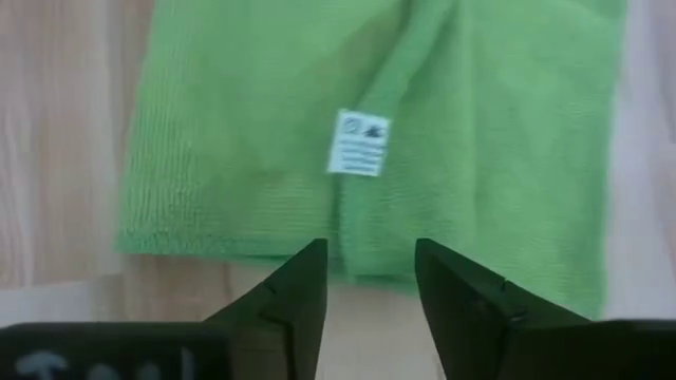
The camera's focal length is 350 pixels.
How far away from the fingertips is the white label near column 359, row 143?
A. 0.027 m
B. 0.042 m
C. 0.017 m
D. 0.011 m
B
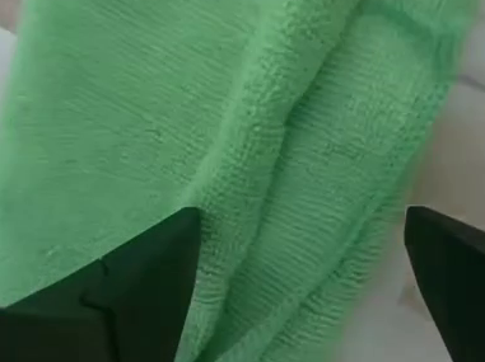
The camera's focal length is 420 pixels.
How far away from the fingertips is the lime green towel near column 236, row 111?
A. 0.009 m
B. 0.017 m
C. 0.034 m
C
